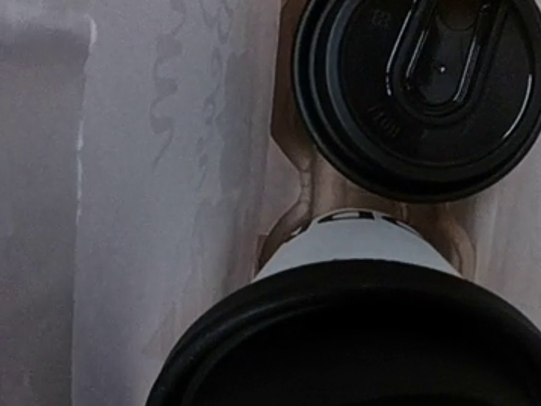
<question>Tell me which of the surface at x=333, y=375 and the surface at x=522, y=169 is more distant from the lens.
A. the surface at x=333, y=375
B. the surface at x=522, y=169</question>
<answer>B.</answer>
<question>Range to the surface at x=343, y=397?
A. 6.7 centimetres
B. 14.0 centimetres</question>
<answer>A.</answer>
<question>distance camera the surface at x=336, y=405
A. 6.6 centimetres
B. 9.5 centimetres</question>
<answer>A.</answer>
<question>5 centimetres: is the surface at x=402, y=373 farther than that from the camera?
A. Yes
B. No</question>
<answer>A.</answer>
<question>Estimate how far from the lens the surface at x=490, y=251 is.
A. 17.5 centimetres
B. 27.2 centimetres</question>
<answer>B.</answer>
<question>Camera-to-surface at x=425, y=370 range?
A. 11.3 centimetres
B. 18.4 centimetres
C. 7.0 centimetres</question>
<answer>C.</answer>
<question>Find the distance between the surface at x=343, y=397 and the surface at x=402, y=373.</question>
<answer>0.9 centimetres</answer>
